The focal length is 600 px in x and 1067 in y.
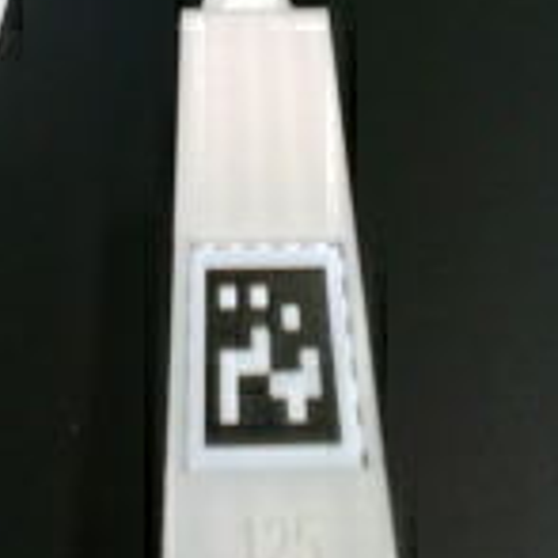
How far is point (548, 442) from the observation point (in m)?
0.13

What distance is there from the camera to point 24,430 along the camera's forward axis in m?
0.11

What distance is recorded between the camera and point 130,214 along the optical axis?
13.8 centimetres

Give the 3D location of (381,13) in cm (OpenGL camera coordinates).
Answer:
(3.1, 4.5, -18.7)

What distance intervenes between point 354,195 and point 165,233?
48 mm

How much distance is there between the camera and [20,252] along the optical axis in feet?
0.42

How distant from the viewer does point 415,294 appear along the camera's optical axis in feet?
0.46

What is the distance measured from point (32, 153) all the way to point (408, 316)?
0.297ft

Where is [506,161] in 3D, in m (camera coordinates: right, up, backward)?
(0.060, 0.017, -0.165)

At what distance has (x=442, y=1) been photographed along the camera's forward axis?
0.19 meters

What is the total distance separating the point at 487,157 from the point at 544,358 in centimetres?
3.9

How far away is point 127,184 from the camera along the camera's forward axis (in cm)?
14.2

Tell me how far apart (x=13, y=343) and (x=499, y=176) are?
12.1 centimetres

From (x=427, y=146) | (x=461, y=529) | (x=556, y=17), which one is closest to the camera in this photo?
(x=461, y=529)

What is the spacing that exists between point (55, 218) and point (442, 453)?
0.09 metres

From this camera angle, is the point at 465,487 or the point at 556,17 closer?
the point at 465,487

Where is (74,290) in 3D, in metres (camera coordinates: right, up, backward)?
(-0.044, -0.001, -0.126)

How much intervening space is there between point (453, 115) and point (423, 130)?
0.034 feet

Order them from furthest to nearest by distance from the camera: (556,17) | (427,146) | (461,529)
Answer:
1. (556,17)
2. (427,146)
3. (461,529)

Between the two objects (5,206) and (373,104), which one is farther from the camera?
(373,104)

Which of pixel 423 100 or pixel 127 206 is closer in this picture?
pixel 127 206

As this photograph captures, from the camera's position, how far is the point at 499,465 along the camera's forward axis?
0.12 m

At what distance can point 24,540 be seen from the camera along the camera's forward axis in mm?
102
